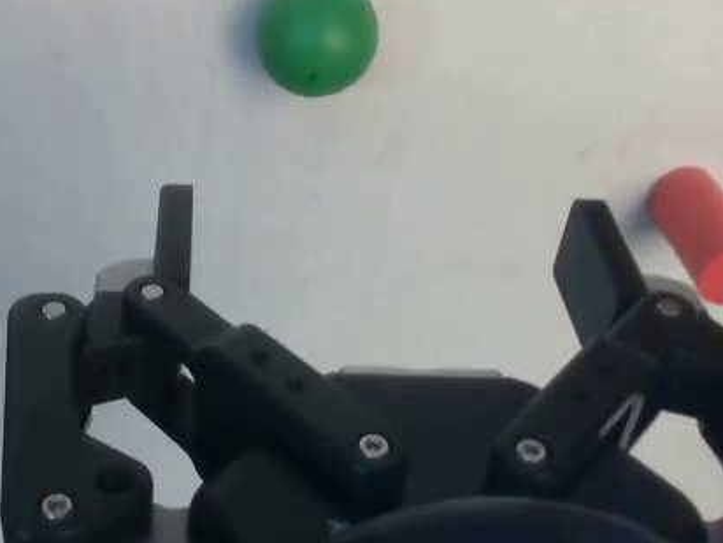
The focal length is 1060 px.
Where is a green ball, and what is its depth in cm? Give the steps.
Location: (314, 36)
Opposite edges: (257, 34), (378, 34)
Span in pixels = 378 - 257 = 121 px
Real span ≈ 4.3 cm
Depth = focal length × real span / span in pixels = 1060 × 4.3 / 121 = 37.7 cm
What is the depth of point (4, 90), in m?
0.42
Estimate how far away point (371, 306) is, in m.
0.50
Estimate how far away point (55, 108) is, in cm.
42.7
